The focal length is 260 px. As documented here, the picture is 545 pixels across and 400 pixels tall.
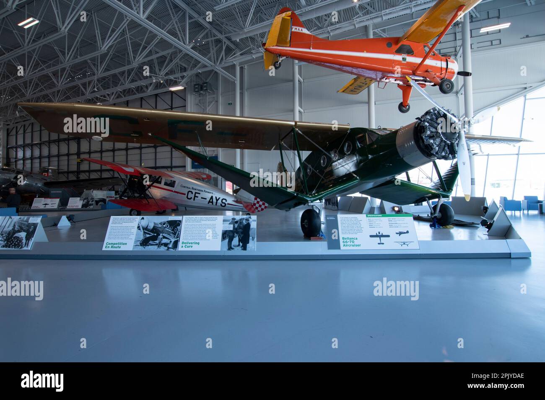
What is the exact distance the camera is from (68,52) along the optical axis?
19.0 metres

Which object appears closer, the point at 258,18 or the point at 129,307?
the point at 129,307

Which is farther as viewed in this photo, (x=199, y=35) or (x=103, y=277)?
(x=199, y=35)

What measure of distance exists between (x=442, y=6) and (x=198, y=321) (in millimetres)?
9432

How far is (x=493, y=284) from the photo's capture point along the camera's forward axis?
9.11 feet

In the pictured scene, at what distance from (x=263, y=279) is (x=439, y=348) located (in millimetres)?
1894

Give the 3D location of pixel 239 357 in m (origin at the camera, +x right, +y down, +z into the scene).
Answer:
(-0.20, 0.94, 1.57)

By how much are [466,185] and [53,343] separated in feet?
16.1

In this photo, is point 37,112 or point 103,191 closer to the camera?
point 37,112

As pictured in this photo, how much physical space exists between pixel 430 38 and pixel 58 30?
67.0ft

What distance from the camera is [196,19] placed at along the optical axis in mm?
14992

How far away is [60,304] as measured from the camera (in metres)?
2.43

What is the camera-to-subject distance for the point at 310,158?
7.11 m

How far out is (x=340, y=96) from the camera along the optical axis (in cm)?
1755

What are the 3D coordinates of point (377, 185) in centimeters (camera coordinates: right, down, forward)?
(237, -33, 589)

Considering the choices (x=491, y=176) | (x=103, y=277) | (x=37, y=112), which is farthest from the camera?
(x=491, y=176)

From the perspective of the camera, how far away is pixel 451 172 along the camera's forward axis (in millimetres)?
6039

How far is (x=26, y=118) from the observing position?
33812 millimetres

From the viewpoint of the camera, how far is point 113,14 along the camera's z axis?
50.1 feet

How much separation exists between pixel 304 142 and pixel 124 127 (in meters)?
4.38

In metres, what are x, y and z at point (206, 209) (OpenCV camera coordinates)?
(-2.53, 0.37, 10.03)

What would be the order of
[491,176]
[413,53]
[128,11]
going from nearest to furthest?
[413,53] < [128,11] < [491,176]

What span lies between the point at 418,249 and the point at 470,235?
6.21 ft
